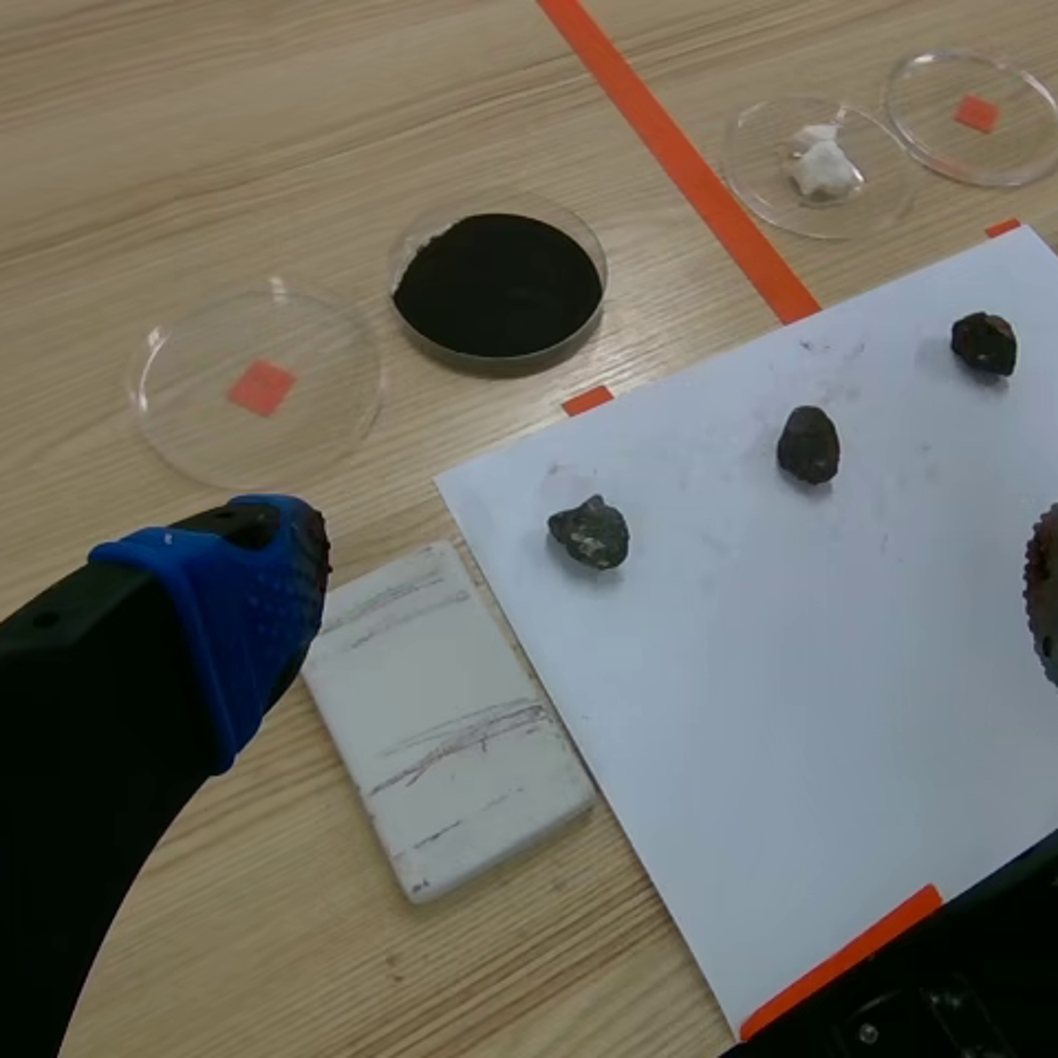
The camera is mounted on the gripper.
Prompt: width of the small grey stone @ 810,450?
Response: Somewhere near 2.2 cm.

